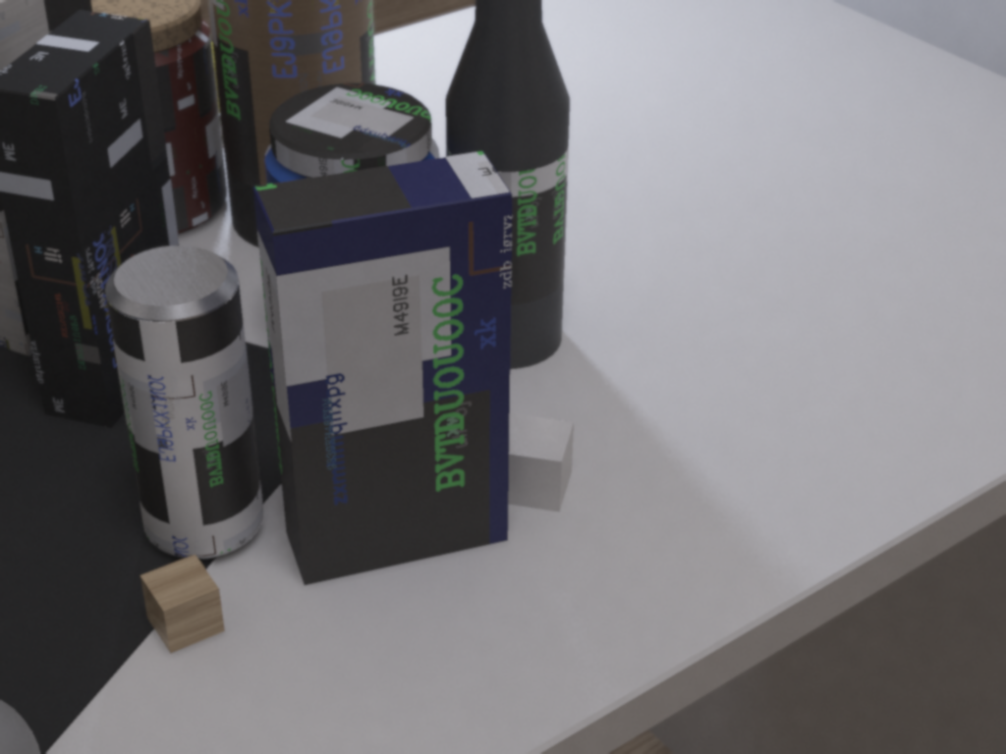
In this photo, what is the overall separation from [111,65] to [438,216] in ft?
0.66

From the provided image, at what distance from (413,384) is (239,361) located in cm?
7.3

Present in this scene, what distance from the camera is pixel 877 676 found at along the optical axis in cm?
146.1

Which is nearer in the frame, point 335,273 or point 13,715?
point 13,715

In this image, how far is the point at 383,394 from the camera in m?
0.65

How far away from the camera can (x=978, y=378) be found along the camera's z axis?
82.5 cm

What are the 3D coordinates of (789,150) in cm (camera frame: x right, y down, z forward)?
(18.1, -14.3, 102.2)

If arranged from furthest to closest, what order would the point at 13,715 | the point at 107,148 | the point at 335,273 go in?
the point at 107,148 → the point at 335,273 → the point at 13,715

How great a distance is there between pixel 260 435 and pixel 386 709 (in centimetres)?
18.8

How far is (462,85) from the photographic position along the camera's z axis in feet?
2.47

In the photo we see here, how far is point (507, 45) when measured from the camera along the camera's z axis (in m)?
0.74

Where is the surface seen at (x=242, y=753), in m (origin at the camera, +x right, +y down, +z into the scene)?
(-0.101, 0.146, 0.623)

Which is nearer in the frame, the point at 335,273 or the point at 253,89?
the point at 335,273

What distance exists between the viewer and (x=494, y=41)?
29.00 inches

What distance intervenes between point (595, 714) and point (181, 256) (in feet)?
0.82

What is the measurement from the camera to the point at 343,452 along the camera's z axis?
66.2 centimetres

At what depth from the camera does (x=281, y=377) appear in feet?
2.11
